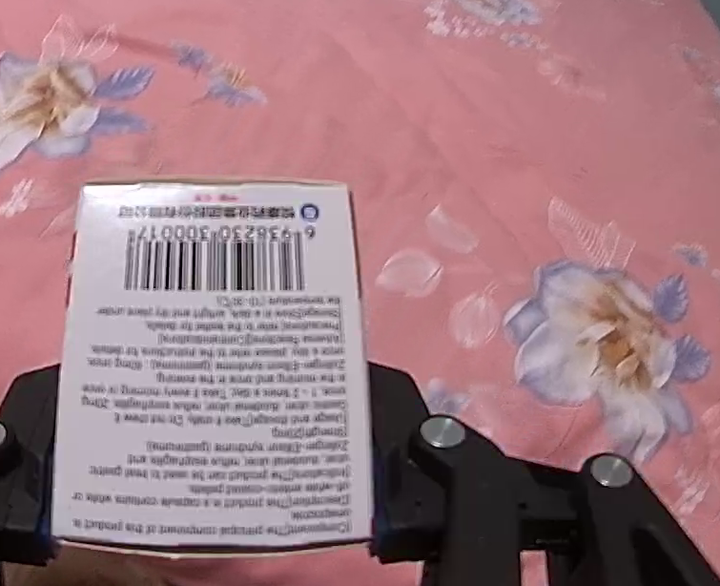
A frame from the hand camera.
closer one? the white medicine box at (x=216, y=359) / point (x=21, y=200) Closer: the white medicine box at (x=216, y=359)
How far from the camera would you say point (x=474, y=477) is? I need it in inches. I'd estimate 3.0 inches.
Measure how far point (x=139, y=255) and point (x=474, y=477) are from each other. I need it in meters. Approximately 0.055 meters.
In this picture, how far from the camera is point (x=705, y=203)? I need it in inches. Looks like 26.6 inches.
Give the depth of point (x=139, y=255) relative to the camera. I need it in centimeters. Estimated at 7.6 centimeters.
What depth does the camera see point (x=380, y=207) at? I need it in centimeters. About 53.1 centimeters from the camera.
